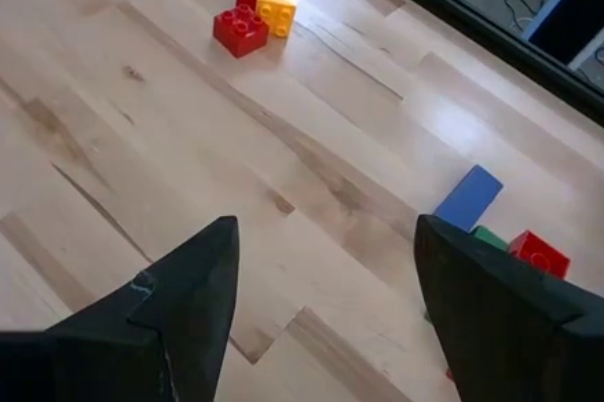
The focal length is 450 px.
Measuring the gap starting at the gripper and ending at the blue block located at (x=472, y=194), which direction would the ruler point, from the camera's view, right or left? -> right
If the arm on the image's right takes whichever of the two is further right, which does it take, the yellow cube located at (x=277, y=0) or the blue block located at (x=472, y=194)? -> the blue block
